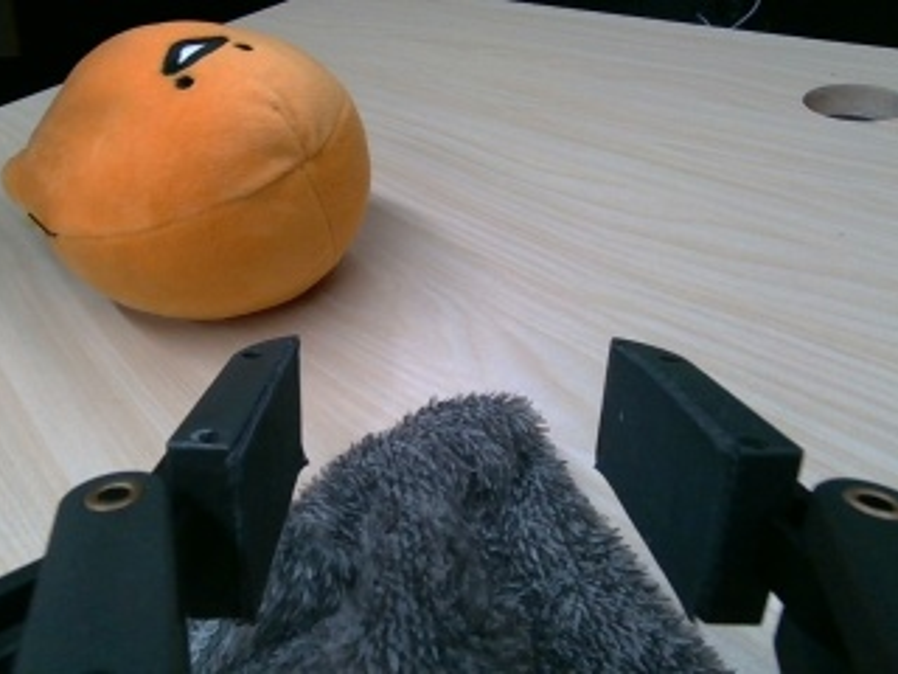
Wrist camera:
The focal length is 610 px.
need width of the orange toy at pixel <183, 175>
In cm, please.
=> 12.3 centimetres
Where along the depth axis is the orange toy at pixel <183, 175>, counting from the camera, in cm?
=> 20.3 centimetres
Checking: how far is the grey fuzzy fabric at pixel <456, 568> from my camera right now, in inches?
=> 5.2 inches
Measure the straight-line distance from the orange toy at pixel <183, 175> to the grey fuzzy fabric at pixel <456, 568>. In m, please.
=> 0.151 metres
